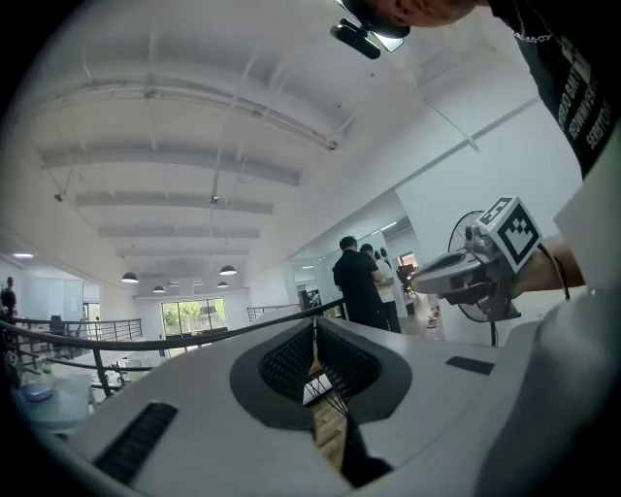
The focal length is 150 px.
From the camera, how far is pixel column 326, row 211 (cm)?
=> Estimated at 257.6 cm.
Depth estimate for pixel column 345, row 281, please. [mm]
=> Around 1551 mm.
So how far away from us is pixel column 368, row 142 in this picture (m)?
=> Roughly 1.787 m.
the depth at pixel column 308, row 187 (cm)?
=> The depth is 296.8 cm.
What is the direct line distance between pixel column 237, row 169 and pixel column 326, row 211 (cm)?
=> Estimated: 185.8 cm.
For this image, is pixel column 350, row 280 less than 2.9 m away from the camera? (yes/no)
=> Yes
